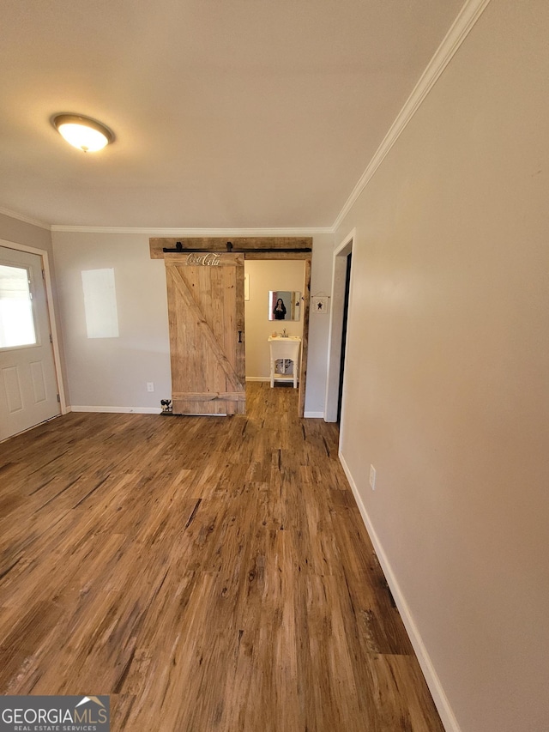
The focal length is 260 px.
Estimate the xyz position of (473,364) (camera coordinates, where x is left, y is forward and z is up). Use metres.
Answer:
(-0.63, 0.82, 0.01)

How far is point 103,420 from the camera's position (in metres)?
3.41

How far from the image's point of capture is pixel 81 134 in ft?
4.85

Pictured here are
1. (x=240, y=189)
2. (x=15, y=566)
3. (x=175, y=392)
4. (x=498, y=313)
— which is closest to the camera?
(x=498, y=313)

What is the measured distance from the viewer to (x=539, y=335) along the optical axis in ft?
2.01

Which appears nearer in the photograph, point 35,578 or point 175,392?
point 35,578

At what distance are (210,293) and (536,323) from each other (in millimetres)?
3258

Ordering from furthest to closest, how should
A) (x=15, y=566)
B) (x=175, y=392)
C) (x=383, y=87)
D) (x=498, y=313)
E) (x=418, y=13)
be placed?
(x=175, y=392) → (x=15, y=566) → (x=383, y=87) → (x=418, y=13) → (x=498, y=313)

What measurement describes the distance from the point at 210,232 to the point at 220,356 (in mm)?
1589

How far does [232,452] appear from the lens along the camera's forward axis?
2695 millimetres

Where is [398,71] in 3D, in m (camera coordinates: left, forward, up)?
(-0.53, 1.11, 1.26)

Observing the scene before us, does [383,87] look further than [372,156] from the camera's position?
No

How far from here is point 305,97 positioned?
126 cm

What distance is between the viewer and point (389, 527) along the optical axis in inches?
54.4

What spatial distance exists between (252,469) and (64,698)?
157 centimetres

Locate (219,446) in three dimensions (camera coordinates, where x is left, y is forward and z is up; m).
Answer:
(0.60, 2.82, -0.88)

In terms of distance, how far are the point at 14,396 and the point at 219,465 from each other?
2.53 metres

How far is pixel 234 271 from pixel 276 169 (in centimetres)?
155

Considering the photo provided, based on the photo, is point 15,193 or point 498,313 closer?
point 498,313

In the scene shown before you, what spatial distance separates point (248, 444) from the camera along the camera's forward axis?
9.39ft

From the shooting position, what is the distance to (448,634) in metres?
0.90

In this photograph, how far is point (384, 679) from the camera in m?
1.01

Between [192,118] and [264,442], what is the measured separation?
2.70 metres
